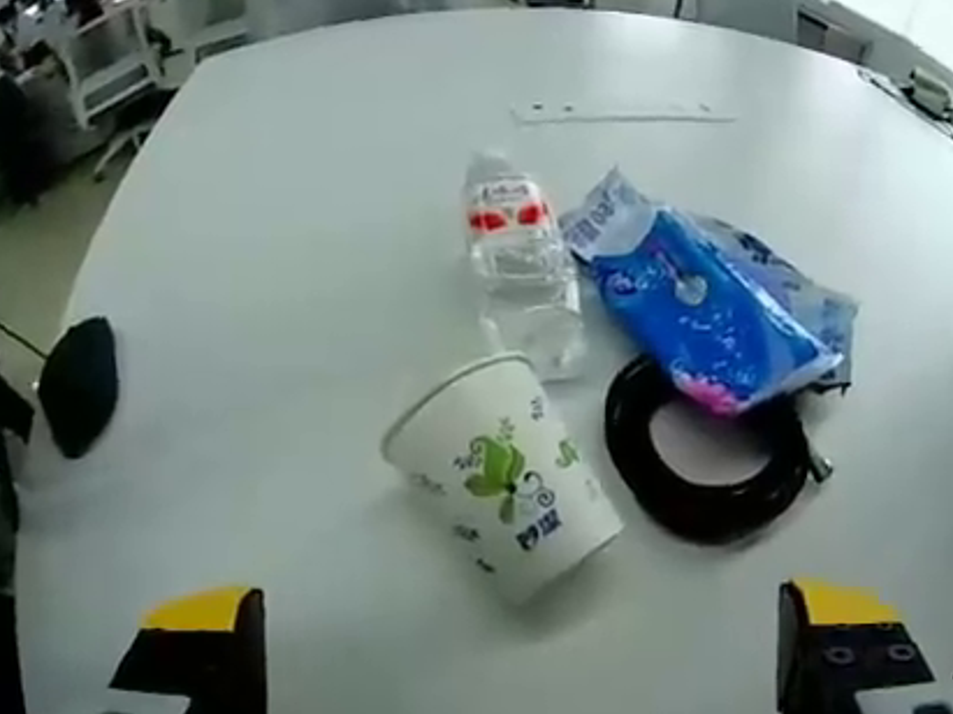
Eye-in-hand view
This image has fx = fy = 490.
Which way do you tap the white paper cup, right or left in this view, to close the gap between it and the blue-and-white plastic packet at (689, 302)? Format: JSON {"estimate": "right"}
Which way, right or left in the image, would the white paper cup be shoved if the blue-and-white plastic packet at (689, 302) were pushed straight into it? Format: JSON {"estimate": "left"}
